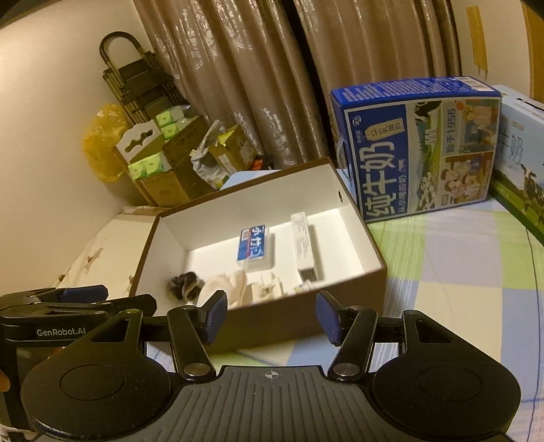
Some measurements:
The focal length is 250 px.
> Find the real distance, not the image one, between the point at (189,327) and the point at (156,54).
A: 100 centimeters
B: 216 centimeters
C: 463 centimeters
B
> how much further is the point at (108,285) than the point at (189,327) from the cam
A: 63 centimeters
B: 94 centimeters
B
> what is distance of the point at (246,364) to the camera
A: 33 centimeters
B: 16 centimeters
A
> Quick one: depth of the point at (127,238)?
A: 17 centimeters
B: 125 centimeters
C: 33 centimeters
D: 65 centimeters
B
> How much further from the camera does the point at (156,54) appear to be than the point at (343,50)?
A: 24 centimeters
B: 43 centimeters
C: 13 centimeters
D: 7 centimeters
B
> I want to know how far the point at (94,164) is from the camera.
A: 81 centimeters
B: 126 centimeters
B
